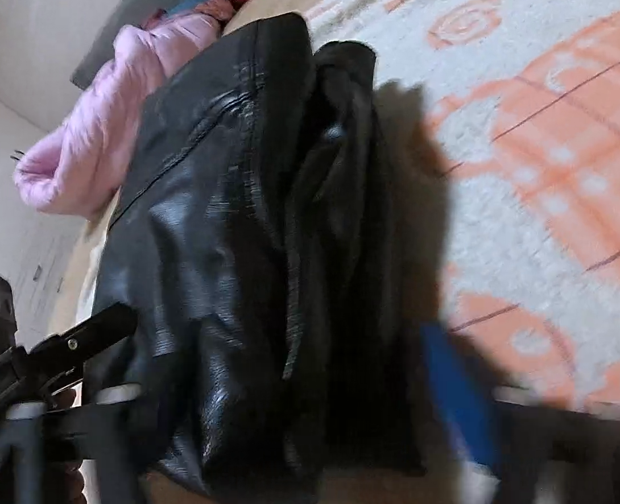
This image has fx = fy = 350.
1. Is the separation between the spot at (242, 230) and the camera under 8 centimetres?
no
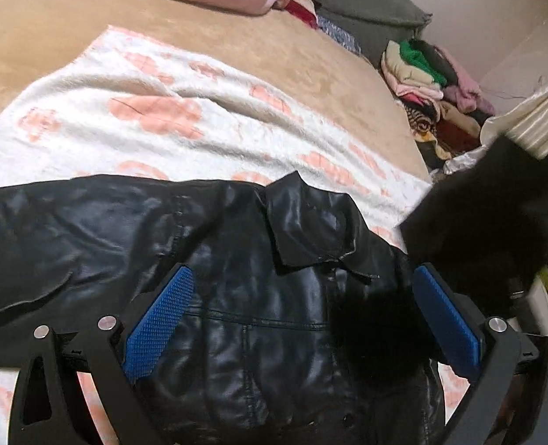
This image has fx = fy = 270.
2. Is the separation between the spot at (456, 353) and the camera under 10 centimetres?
yes
